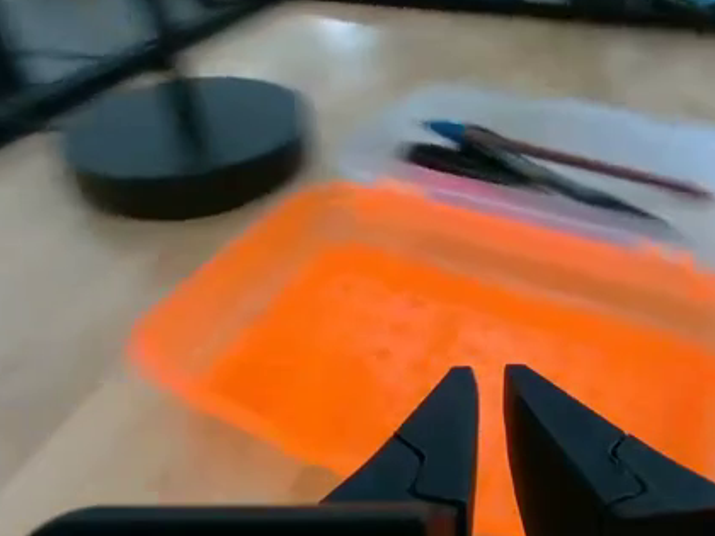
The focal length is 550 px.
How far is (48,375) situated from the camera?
23.7 centimetres

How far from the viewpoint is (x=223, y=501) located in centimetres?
18.6

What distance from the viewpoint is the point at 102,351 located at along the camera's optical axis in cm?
24.5

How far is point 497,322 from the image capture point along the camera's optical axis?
0.772ft

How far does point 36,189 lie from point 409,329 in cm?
25.6

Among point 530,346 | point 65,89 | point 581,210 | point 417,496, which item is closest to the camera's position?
point 417,496

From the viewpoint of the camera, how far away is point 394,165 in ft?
1.12

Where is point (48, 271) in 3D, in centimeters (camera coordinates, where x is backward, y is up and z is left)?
(-29.3, -0.2, 15.0)

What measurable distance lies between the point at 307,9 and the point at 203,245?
18.22 inches

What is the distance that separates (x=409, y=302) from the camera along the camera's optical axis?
0.817ft

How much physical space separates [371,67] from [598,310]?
1.166 feet

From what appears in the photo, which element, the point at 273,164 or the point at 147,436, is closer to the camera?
the point at 147,436

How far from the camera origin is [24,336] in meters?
0.26

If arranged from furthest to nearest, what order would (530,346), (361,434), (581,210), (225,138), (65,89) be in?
(65,89), (225,138), (581,210), (530,346), (361,434)

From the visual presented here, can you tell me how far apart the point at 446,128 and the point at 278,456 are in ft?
0.79

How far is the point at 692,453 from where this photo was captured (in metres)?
0.18

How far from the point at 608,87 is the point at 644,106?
0.138ft

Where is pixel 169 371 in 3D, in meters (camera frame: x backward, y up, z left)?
(-0.206, -0.037, 0.066)

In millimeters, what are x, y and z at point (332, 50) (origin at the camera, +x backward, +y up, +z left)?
(-547, 210, 22)

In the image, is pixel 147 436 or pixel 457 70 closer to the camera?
pixel 147 436

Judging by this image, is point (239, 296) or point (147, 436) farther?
point (239, 296)

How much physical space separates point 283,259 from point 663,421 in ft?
0.59

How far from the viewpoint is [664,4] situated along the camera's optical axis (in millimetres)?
575
